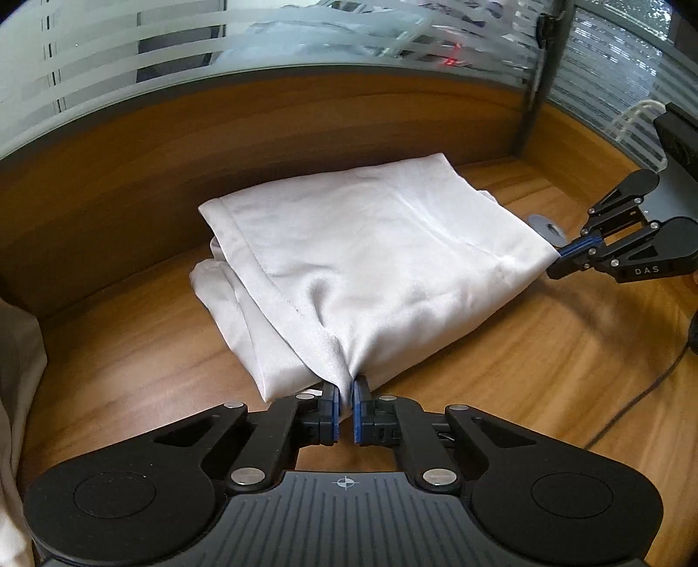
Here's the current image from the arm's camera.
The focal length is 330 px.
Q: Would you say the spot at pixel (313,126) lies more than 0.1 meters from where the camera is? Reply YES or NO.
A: YES
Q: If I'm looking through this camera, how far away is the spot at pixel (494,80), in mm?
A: 359 millimeters
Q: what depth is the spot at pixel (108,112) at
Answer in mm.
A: 138 millimeters
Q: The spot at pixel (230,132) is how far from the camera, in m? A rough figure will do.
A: 0.20 meters
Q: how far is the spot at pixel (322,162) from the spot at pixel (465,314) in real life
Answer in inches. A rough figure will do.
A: 7 inches
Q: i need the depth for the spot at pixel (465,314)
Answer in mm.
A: 193 millimeters
